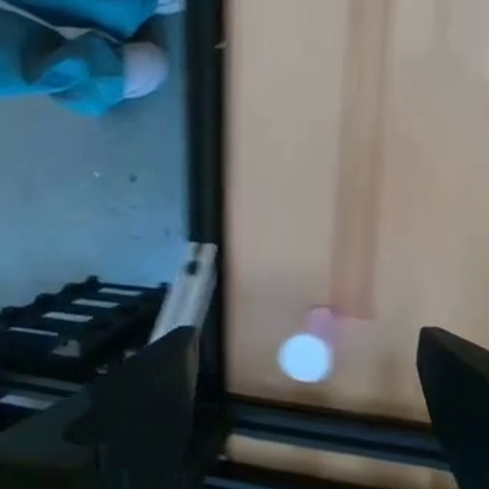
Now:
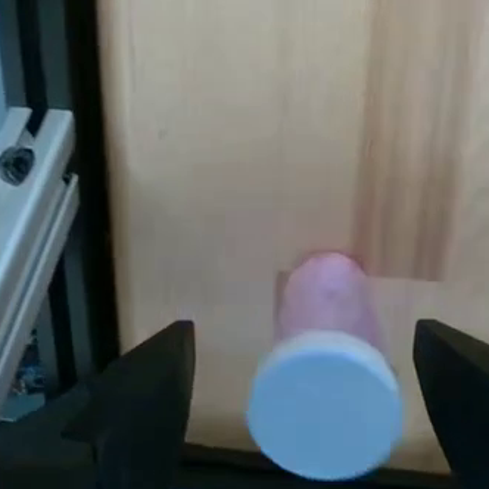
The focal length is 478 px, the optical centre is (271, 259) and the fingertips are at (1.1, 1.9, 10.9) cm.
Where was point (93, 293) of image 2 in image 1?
[215, 320]
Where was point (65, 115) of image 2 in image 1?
[212, 246]
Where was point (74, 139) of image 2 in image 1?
[214, 256]
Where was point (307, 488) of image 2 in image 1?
[316, 416]
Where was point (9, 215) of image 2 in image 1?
[192, 288]
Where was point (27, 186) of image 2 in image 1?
[197, 276]
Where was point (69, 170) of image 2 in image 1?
[211, 268]
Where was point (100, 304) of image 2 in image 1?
[220, 326]
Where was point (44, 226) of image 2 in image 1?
[204, 292]
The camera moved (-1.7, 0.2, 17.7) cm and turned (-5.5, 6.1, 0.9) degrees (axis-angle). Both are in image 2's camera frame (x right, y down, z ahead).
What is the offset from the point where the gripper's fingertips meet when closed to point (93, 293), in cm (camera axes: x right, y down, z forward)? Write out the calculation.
Same point in image 1: (215, 320)
Lens distortion: small
Corrected for the turn = (215, 320) rotated by (5.5, -6.1, -0.9) degrees = (164, 276)
Parallax in x = 164 - 93 = 71 px
Pixels from centre = 164 - 271 = -107 px
Depth = (focal length * move right - pixels from centre * move ahead) / parallax = (478 * (-1.7) - (-107) * 17.7) / 71 = (-812.6 - (-1893.9)) / 71 = 1081.3 / 71 = 15.2 cm
Right of the camera = (x - centre x) * depth / focal length = (93 - 271) * 15.2 / 478 = -5.7 cm
Down from the camera = (y - centre y) * depth / focal length = (293 - 259) * 15.2 / 478 = 1.1 cm
Offset = (right, down, depth) - fingertips = (-5.7, 1.1, 15.2) - (1.1, 1.9, 10.9) = (-6.8, -0.8, 4.3) cm
Would the fingertips close on that exact spot? no
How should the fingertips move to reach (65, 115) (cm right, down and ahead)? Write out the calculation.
Same point in image 1: (212, 246)
Lens distortion: small
Corrected for the turn = (212, 246) rotated by (5.5, -6.1, -0.9) degrees = (158, 200)
Parallax in x = 158 - 65 = 93 px
Pixels from centre = 158 - 271 = -113 px
Depth = (focal length * move right - pixels from centre * move ahead) / parallax = (478 * (-1.7) - (-113) * 17.7) / 93 = (-812.6 - (-2000.1)) / 93 = 1187.5 / 93 = 12.8 cm
Right of the camera = (x - centre x) * depth / focal length = (65 - 271) * 12.8 / 478 = -5.5 cm
Down from the camera = (y - centre y) * depth / focal length = (115 - 259) * 12.8 / 478 = -3.9 cm
Offset = (right, down, depth) - fingertips = (-5.5, -3.9, 12.8) - (1.1, 1.9, 10.9) = (-6.6, -5.8, 1.9) cm
Would the fingertips close on that exact spot? no
